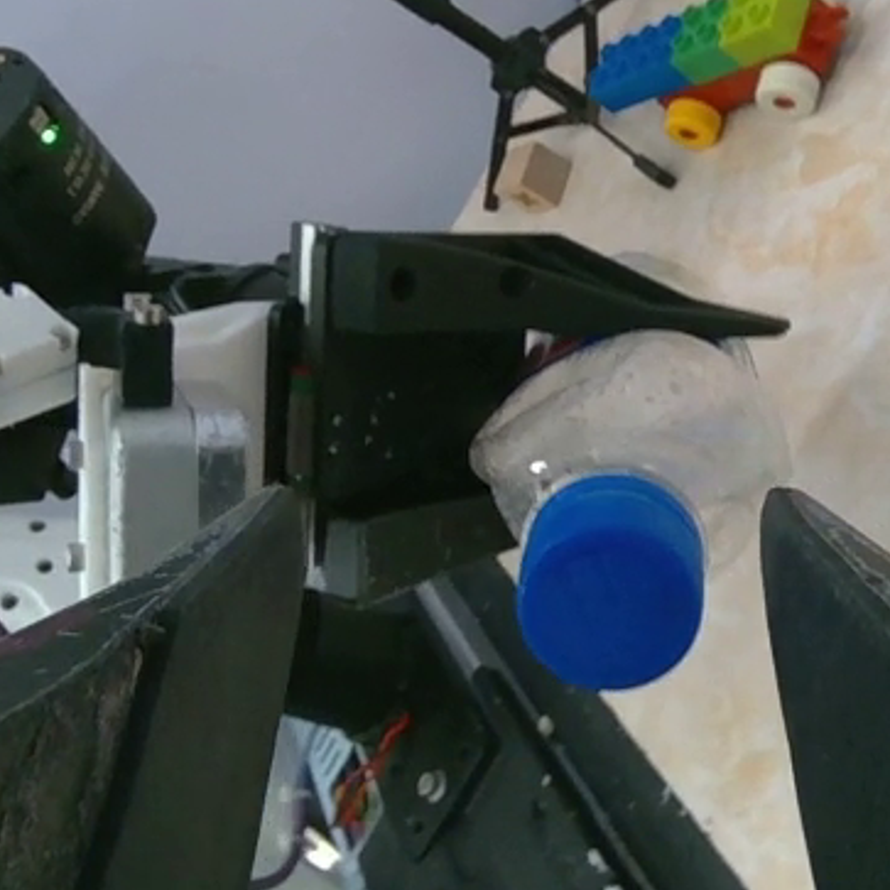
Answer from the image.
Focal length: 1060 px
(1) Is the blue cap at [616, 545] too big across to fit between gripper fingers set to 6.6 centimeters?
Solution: No.
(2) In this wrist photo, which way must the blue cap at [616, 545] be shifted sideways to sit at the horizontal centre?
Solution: left
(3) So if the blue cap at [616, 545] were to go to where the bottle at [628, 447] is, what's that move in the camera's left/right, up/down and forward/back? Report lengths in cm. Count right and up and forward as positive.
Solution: [+0.6, +0.9, +6.8]
